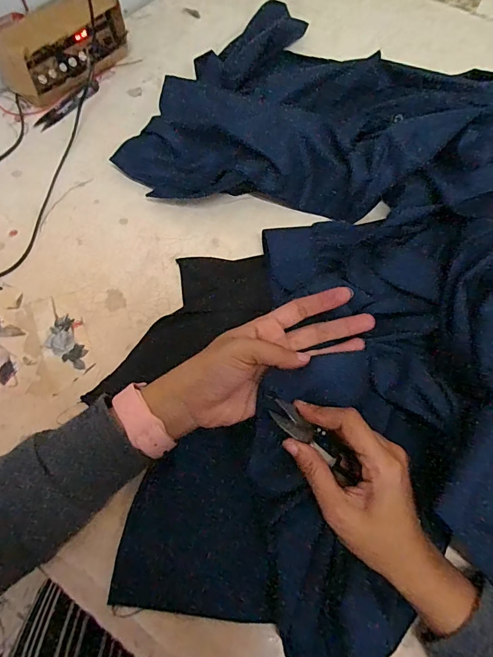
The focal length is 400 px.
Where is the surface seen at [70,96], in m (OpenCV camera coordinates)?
(-0.245, -0.326, 0.534)

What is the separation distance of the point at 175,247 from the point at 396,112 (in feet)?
1.010

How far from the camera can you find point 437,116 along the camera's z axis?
44.9 centimetres

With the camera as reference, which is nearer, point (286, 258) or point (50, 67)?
point (286, 258)

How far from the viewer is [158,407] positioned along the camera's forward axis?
31.0 centimetres

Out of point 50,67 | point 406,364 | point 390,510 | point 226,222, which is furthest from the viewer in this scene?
point 50,67

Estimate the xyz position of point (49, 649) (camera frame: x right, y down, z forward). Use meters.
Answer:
(-0.197, 0.319, 0.418)

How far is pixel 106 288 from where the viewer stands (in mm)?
425

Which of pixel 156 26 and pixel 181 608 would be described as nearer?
pixel 181 608

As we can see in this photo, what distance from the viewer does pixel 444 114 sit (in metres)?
0.448

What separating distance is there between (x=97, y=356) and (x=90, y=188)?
0.225m

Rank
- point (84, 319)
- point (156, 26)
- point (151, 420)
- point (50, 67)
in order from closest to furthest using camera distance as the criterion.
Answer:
point (151, 420)
point (84, 319)
point (50, 67)
point (156, 26)

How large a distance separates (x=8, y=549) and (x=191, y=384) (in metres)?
0.176

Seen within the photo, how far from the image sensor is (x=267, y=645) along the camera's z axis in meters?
0.307

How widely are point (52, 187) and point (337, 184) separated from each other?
1.132ft

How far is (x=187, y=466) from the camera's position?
1.127 ft

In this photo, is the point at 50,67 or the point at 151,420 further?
the point at 50,67

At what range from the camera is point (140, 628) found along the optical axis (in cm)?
30.7

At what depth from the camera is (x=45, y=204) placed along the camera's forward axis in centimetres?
46.4

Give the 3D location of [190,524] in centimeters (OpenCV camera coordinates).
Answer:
(-4.5, 15.7, 33.1)

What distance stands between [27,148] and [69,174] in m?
0.080

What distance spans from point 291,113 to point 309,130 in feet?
0.117

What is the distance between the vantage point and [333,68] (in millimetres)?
516
